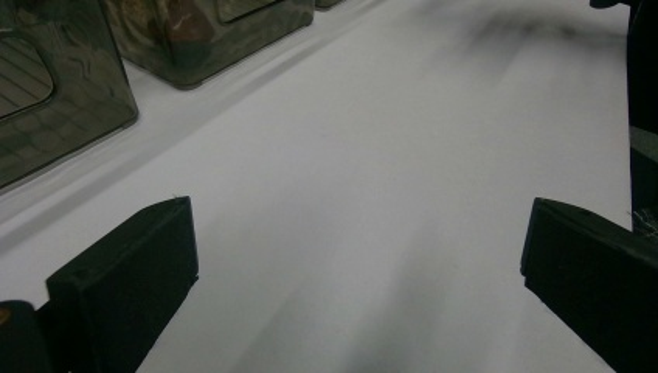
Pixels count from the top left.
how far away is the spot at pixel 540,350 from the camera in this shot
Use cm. 13.7 centimetres.
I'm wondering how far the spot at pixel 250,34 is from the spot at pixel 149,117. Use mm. 94 millimetres.
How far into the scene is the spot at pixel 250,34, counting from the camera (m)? 0.240 metres.
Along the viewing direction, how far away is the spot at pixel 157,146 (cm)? 18.4 centimetres.
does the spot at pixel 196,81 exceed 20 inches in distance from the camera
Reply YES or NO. NO.
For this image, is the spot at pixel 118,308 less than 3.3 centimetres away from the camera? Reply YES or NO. NO.
